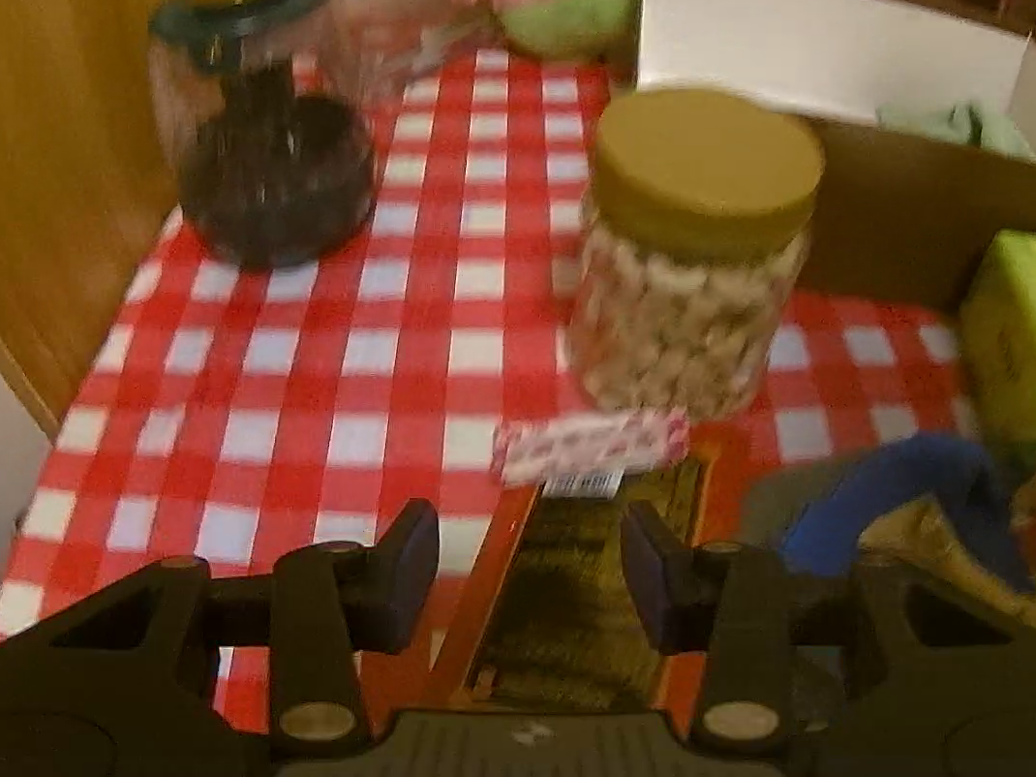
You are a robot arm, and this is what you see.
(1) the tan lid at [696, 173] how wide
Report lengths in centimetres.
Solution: 8.6
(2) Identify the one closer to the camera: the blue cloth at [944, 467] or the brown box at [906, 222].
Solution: blue cloth
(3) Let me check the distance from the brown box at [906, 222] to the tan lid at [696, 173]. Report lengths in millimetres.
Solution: 173
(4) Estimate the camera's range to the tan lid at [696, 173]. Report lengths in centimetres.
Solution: 25.9
